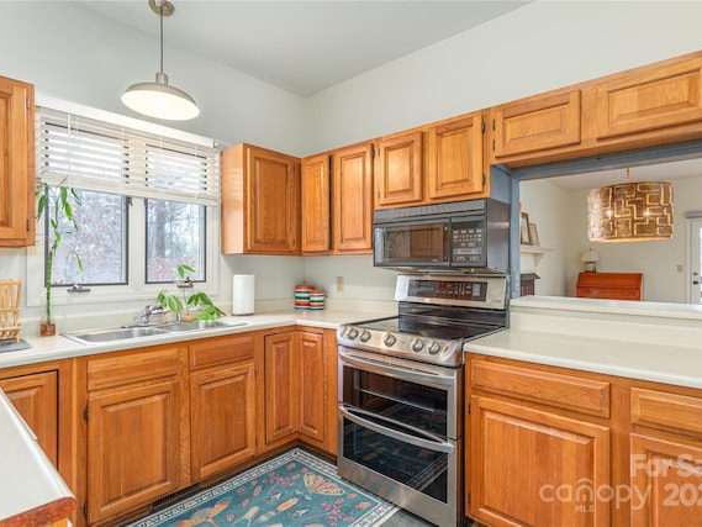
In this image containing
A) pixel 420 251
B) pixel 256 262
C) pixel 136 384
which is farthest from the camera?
pixel 256 262

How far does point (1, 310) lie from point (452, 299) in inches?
94.0

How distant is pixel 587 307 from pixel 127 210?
2.79m

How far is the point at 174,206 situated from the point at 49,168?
2.38 ft

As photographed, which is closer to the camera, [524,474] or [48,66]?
[524,474]

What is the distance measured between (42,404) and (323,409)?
1.42 metres

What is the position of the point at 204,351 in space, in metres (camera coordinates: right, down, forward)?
(-0.82, 0.49, 2.17)

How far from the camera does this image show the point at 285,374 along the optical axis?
2574 mm

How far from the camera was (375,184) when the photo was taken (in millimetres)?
2592

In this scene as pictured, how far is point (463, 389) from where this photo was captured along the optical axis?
1803mm

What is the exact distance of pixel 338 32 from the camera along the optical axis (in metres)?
2.60

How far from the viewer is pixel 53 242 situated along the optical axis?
2.22m

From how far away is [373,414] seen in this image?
83.3 inches

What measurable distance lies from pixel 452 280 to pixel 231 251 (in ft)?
5.20

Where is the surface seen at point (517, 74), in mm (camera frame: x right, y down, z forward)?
(1040, -1177, 2353)

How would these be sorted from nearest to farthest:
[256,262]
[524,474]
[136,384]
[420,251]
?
[524,474] < [136,384] < [420,251] < [256,262]

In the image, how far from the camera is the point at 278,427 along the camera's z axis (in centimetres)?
253

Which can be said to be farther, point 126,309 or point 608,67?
point 126,309

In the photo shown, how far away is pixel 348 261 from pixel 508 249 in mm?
1354

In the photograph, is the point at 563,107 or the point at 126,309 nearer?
the point at 563,107

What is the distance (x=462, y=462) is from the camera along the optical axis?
1812mm

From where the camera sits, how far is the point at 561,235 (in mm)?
2266

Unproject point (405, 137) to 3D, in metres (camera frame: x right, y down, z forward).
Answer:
(0.35, -0.80, 2.41)
